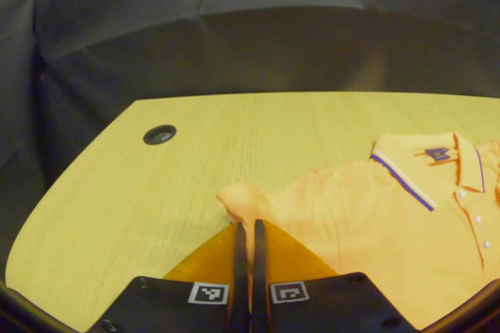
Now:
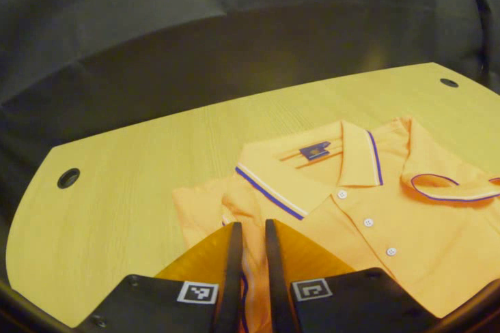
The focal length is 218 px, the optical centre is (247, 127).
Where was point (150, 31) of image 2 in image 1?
[284, 5]
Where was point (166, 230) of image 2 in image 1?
[297, 206]
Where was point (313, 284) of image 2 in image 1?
on the gripper
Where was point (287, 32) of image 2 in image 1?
[410, 40]
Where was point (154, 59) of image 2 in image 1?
[282, 34]
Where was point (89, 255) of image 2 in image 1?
[179, 224]
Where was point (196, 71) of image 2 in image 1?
[321, 55]
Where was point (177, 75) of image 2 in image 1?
[302, 55]
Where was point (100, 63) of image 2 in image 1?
[221, 24]
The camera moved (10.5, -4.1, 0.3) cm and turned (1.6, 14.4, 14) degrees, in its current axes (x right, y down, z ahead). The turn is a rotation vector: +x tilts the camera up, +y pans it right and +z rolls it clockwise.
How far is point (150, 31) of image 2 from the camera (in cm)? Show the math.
Same point in image 1: (284, 5)
Lens distortion: too large to triangulate
Estimated depth: about 36.2 cm
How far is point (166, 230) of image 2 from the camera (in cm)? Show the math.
Same point in image 1: (297, 206)
Lens distortion: too large to triangulate
Estimated depth: about 19.8 cm
